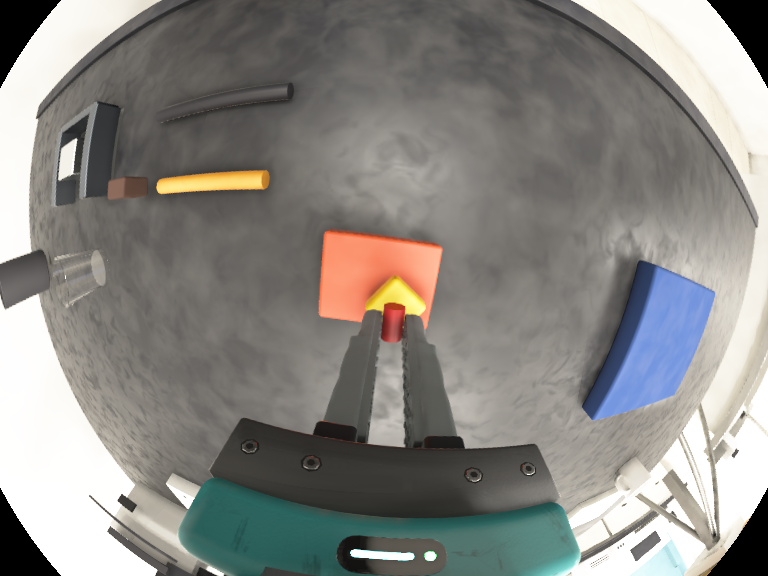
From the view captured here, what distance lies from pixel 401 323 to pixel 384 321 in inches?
0.42

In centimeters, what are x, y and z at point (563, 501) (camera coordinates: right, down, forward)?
(45.7, 54.3, 38.9)

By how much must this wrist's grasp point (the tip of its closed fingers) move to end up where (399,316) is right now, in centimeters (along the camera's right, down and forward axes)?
(0.4, -0.6, -1.0)

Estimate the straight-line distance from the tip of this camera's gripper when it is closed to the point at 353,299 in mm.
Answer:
48

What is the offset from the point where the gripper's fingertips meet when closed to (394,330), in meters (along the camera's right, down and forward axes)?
(0.001, 0.003, -0.008)

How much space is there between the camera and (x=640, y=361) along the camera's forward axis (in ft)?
0.702

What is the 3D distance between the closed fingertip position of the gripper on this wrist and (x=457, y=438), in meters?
0.103

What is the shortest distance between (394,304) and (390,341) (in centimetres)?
2.3

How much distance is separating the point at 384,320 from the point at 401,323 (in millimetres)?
11

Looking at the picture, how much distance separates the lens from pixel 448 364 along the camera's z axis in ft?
0.807

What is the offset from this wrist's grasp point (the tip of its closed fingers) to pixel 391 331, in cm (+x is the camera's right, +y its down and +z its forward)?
(-0.1, 0.4, -0.8)

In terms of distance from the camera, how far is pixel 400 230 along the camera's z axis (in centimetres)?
20.8

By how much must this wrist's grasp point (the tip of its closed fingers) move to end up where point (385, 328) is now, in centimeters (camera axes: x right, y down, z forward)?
(-0.5, 0.2, -0.7)

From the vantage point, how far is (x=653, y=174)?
0.579 feet

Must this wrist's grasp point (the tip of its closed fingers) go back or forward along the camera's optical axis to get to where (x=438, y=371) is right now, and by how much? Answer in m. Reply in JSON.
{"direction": "back", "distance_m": 0.062}

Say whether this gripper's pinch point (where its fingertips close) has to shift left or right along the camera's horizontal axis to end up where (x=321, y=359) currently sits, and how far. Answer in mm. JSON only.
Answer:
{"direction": "left", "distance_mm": 67}

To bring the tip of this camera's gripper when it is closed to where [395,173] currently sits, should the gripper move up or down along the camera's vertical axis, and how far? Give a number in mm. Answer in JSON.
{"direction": "up", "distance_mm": 114}

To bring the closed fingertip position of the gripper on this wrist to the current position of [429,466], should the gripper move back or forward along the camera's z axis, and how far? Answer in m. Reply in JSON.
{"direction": "back", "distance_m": 0.117}

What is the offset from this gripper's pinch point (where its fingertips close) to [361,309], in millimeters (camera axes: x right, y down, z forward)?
(-23, -6, 38)

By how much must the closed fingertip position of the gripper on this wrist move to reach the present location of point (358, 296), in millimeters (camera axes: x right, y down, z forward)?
(-25, -16, 35)
